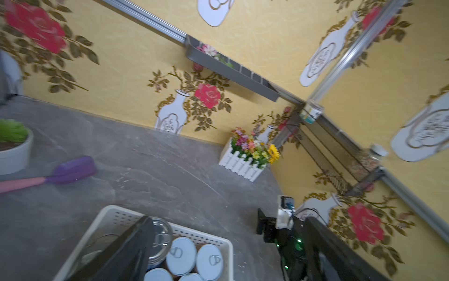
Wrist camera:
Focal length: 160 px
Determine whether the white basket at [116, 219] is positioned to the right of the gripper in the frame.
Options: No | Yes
No
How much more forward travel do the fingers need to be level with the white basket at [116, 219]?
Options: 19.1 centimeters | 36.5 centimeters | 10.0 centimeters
19.1 centimeters
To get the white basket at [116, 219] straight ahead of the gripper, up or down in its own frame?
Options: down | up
down
